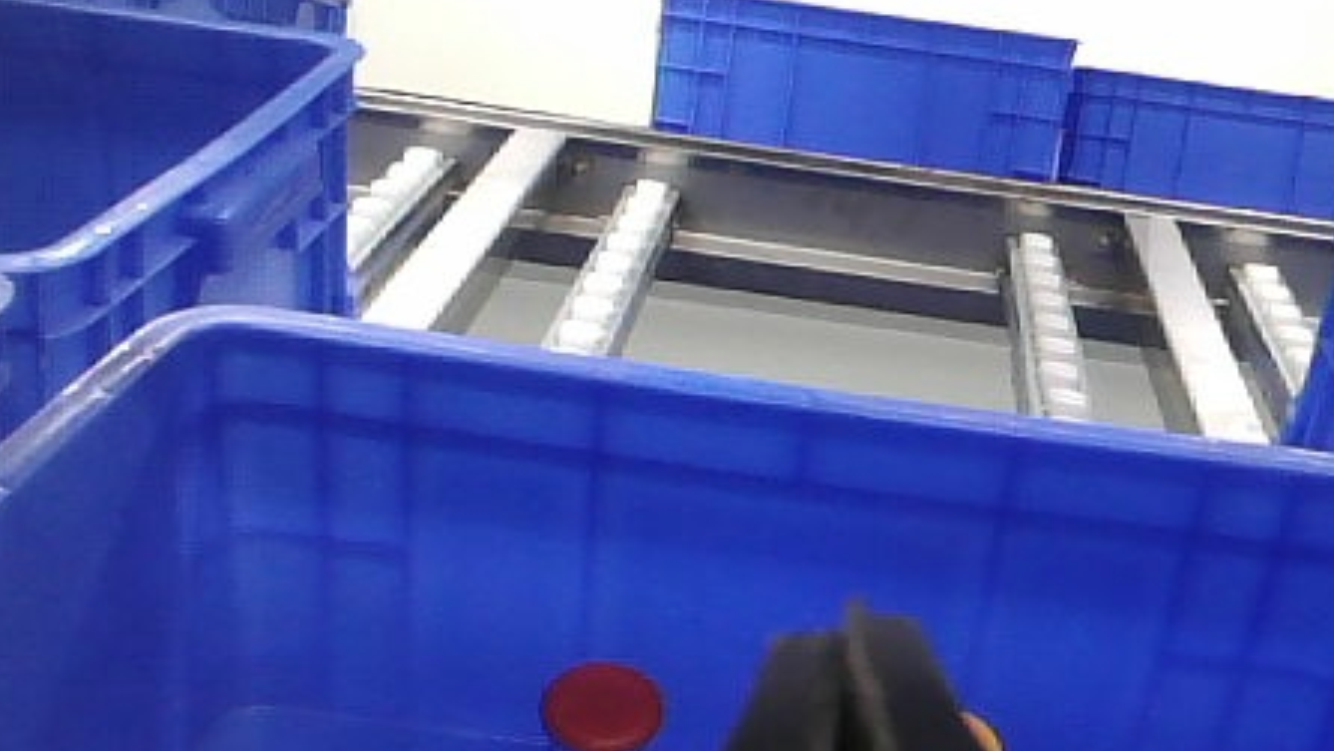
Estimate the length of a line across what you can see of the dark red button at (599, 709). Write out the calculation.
Real size ≈ 3.7 cm
Edges: (542, 709), (662, 709)
Size in pixels = 662 - 542 = 120 px
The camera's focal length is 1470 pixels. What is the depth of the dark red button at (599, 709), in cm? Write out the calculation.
Distance = focal length · real size / size in pixels = 1470 · 3.7 / 120 = 45.3 cm
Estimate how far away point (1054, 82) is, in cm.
150.2
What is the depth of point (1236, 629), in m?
0.510
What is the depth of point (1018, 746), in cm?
53.5
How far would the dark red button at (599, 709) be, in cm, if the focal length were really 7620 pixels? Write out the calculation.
Distance = focal length · real size / size in pixels = 7620 · 3.7 / 120 = 234.9 cm
